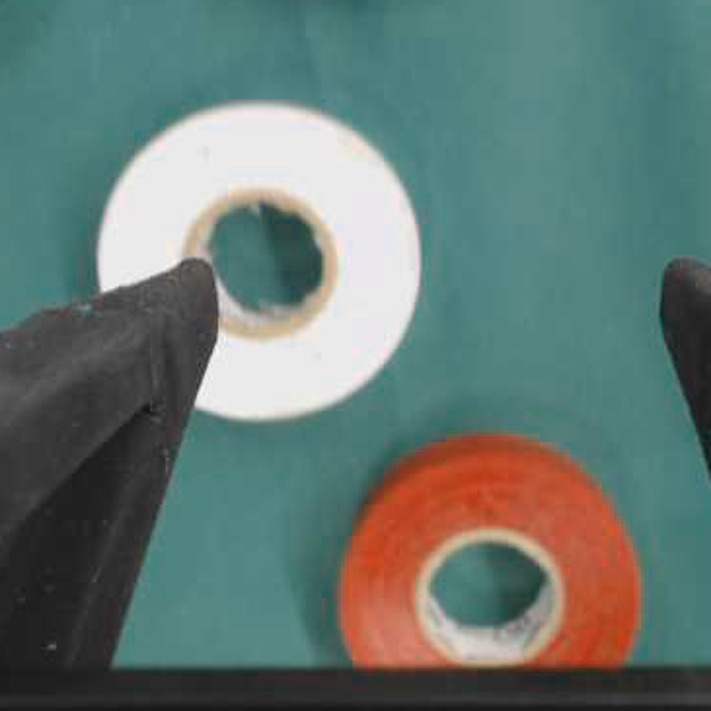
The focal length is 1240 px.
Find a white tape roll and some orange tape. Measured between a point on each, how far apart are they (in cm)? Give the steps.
White tape roll: at (283, 363), depth ≈ 30.1 cm
Orange tape: at (470, 489), depth ≈ 30.6 cm
Offset across the image ≈ 5.5 cm
Depth offset = 30.6 - 30.1 = 0.5 cm
Distance = √(offset across the image² + depth offset²) = √(5.5² + 0.5²) = 5.5 cm
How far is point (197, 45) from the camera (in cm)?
31.1
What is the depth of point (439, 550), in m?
0.308
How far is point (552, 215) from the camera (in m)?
0.317
